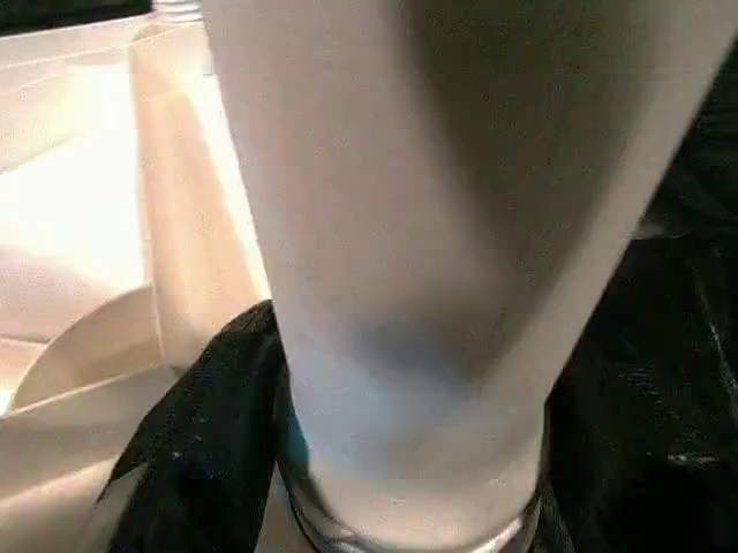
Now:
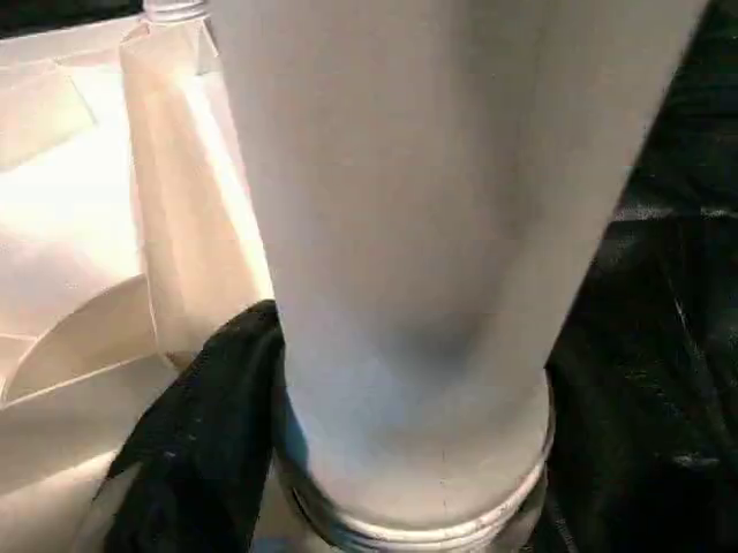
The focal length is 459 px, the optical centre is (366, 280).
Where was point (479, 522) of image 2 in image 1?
out of view
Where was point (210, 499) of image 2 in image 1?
on the gripper
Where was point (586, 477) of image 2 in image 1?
on the gripper
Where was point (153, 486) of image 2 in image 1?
on the gripper
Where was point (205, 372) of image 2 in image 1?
on the gripper
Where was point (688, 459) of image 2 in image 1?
on the gripper
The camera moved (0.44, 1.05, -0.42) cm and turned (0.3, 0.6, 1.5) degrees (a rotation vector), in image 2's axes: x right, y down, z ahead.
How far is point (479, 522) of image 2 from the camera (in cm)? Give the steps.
Same point in image 1: out of view, so can't triangulate
Depth by eye ≈ 7.8 cm
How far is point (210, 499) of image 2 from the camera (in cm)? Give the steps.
Same point in image 1: it moves with the camera, so can't triangulate
Depth by eye ≈ 6.4 cm
